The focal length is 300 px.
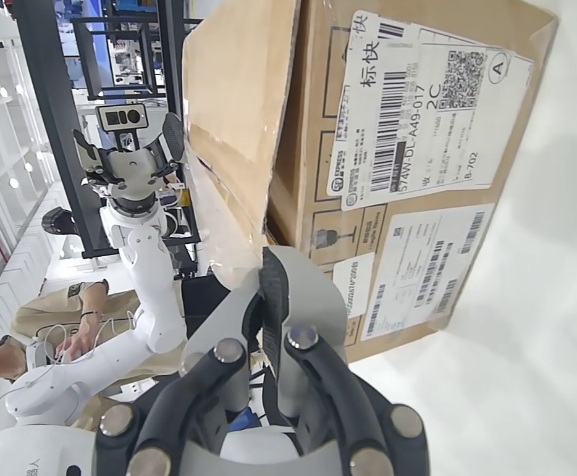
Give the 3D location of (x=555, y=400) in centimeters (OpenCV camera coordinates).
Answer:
(18.0, 10.9, 19.0)

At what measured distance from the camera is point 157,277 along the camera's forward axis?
0.549 metres

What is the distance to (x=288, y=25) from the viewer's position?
4.69 inches

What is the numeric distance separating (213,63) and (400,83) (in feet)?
0.508

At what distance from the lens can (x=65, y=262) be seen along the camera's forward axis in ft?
15.988

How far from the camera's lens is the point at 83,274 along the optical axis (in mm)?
4815

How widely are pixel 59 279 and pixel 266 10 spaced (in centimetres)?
603.1

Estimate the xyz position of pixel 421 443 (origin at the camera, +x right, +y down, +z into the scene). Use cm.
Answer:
(2.9, 4.4, 6.2)

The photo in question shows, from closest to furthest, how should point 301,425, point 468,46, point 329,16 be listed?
point 301,425
point 329,16
point 468,46

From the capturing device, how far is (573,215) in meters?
0.170

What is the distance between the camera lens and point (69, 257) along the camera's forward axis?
490.8 centimetres

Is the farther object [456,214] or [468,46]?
[456,214]

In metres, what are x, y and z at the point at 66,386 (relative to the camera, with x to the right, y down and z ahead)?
(-0.424, 0.286, 0.530)

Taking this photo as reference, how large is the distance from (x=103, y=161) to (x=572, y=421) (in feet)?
1.622

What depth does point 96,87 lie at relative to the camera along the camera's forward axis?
147.4 cm

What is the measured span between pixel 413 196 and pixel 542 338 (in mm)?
135

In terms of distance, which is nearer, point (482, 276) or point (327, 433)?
point (327, 433)

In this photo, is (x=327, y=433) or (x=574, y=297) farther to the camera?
(x=574, y=297)

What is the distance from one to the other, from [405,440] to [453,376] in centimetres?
25.5

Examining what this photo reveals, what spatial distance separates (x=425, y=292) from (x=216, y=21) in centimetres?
25.3

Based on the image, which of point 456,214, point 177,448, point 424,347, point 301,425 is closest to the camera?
point 177,448

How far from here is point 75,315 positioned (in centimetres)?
95.2

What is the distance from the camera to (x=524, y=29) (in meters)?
0.152
